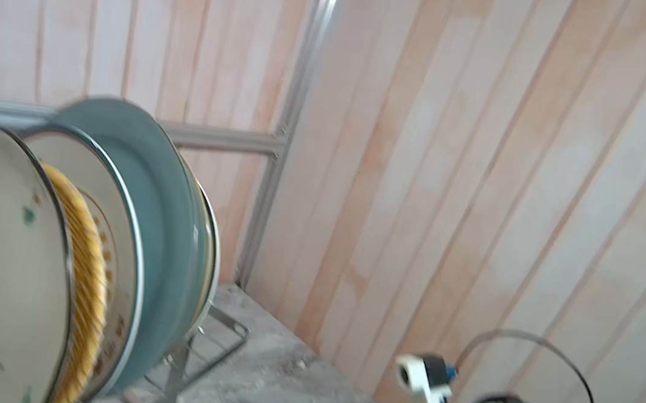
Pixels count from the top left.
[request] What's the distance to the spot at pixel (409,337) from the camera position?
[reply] 90.4 cm.
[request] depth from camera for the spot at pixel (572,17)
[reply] 76.7 cm.
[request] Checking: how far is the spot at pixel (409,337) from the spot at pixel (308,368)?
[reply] 22.7 cm.
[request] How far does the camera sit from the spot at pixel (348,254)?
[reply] 97.9 cm.
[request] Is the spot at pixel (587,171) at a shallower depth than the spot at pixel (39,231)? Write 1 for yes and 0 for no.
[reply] 0
